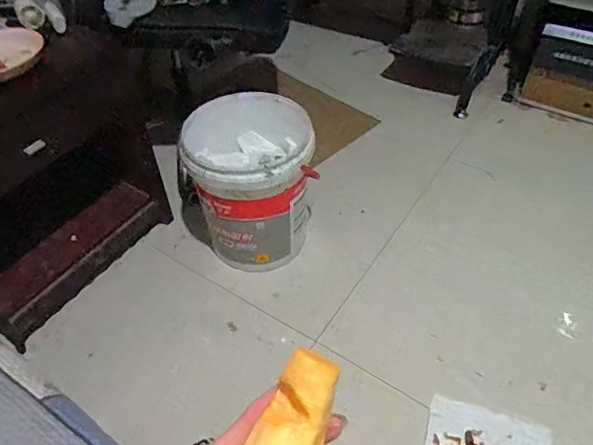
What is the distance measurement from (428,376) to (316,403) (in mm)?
979

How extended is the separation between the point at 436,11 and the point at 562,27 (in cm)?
43.3

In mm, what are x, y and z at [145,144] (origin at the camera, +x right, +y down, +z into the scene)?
(-433, -224, 1369)

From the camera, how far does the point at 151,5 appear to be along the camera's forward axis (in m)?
1.178

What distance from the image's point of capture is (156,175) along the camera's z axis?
1410 millimetres

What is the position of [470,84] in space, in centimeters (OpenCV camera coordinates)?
(64.7, -51.4, 184.7)

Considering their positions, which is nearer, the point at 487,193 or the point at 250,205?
the point at 250,205

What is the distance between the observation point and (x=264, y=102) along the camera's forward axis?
1273mm

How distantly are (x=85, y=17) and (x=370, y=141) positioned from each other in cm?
90.7

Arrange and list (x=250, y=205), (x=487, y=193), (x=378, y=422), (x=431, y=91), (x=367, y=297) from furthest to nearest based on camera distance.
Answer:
(x=431, y=91) > (x=487, y=193) > (x=367, y=297) > (x=250, y=205) > (x=378, y=422)

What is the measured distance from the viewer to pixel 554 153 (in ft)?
6.124

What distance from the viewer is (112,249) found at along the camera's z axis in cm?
132.1

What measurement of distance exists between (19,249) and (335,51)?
1413 mm

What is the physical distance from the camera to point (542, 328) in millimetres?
1179

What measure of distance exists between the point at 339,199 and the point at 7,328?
3.130ft

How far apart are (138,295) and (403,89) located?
1377mm

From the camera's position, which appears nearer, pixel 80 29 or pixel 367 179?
pixel 80 29

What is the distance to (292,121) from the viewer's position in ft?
4.264

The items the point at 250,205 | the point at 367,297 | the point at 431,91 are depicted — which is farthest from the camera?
the point at 431,91

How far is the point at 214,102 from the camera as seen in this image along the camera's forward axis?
1185 mm

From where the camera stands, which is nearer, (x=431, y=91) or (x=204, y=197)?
(x=204, y=197)

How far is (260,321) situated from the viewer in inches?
47.77

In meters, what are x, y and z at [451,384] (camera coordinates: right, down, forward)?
(0.342, 0.360, 1.098)
